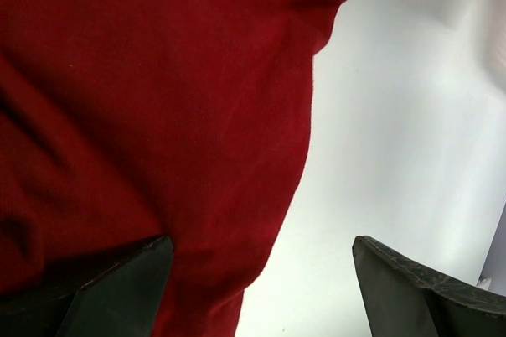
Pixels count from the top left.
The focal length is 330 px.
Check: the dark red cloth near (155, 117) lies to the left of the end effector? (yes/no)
Yes.

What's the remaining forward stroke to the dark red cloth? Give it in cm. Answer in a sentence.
Along where the gripper points, the separation between its tips and the dark red cloth is 1.9 centimeters.

